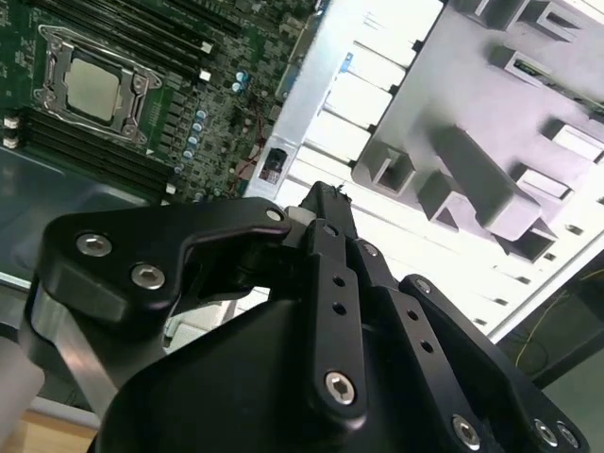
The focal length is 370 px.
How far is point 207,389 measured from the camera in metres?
0.06

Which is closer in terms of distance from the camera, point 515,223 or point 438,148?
point 515,223

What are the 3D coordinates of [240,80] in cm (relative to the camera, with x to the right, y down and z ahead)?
(-5.1, -12.0, 31.2)

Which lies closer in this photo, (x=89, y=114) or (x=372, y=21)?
(x=372, y=21)

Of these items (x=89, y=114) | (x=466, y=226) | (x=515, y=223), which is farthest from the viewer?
(x=466, y=226)

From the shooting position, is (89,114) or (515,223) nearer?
(515,223)

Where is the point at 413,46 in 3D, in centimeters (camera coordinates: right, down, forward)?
(9.6, -15.1, 31.5)

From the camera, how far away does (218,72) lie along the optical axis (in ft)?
1.02

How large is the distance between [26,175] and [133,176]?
90mm

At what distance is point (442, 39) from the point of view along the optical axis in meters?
0.31

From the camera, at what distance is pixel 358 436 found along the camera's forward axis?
6.3 centimetres

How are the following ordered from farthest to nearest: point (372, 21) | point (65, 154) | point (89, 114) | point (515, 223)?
point (65, 154) → point (89, 114) → point (372, 21) → point (515, 223)

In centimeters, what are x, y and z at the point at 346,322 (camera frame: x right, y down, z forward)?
(1.0, 2.1, 8.1)

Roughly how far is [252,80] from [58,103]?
17.5 centimetres

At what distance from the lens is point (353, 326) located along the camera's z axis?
8.1 cm

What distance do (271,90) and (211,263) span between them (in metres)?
0.25

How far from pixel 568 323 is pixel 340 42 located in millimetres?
1847

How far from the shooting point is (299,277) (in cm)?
10.3

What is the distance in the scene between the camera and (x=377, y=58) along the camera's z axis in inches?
12.62

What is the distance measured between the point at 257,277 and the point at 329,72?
0.11 metres

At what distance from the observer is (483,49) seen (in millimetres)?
308

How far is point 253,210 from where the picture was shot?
4.34 inches

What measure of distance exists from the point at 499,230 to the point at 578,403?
1911 mm
